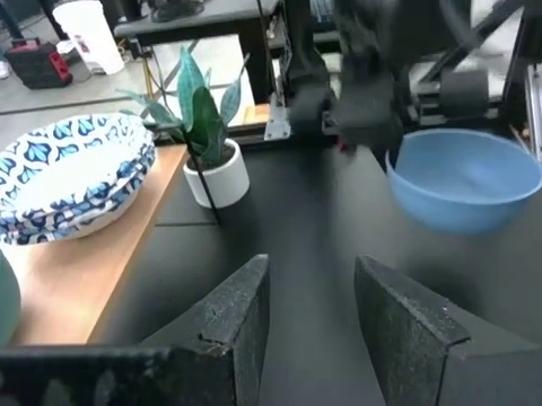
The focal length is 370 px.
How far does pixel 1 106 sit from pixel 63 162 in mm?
3945

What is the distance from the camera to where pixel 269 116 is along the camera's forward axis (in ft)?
2.663

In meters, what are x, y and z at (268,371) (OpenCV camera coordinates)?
(-0.003, 0.186, 0.399)

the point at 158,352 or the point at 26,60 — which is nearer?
the point at 158,352

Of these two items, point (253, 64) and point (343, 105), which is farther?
point (253, 64)

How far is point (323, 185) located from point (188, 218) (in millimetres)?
231

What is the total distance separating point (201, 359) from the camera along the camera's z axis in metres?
0.044

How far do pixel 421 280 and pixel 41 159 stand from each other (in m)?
0.484

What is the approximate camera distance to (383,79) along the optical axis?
30.5 centimetres

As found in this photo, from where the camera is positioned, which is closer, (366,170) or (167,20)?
(366,170)

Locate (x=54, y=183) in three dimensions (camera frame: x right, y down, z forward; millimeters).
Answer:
(-258, -24, 441)

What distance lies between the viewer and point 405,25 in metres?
0.235

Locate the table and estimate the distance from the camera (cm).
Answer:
[311,237], 53.1 cm

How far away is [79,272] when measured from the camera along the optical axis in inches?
13.92

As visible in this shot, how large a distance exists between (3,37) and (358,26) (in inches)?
193.41

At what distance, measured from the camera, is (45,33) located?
4026 millimetres

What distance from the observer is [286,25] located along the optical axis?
22.05 inches

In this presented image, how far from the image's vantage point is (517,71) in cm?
59.1
